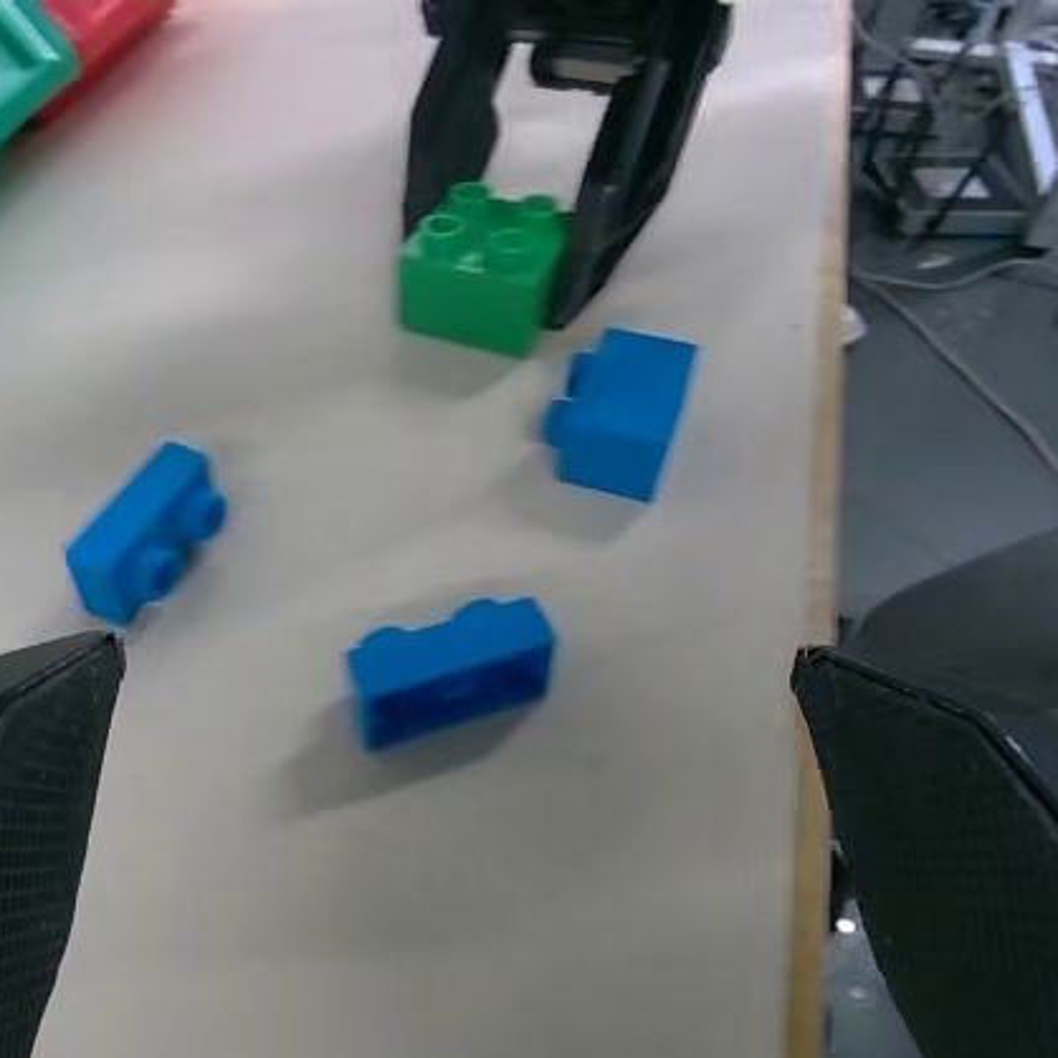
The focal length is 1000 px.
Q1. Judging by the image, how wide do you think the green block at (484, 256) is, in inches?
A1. 1.3 in

